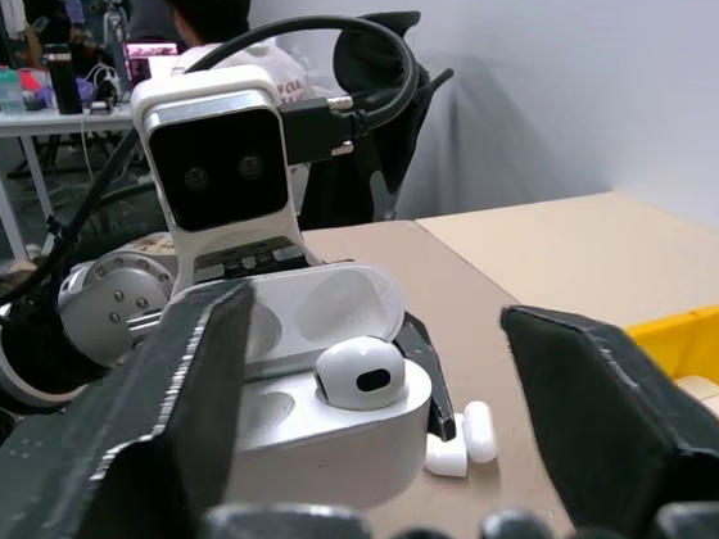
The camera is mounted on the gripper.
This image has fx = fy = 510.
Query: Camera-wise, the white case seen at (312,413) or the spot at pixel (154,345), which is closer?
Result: the spot at pixel (154,345)
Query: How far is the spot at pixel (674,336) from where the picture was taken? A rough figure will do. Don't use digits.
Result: three hundred seventy-three millimetres
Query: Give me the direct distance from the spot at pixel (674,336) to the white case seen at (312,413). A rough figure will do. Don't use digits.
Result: three hundred sixty-one millimetres
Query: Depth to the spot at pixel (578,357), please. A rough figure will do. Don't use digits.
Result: seventy-six millimetres
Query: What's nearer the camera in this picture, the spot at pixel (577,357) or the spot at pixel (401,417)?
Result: the spot at pixel (577,357)
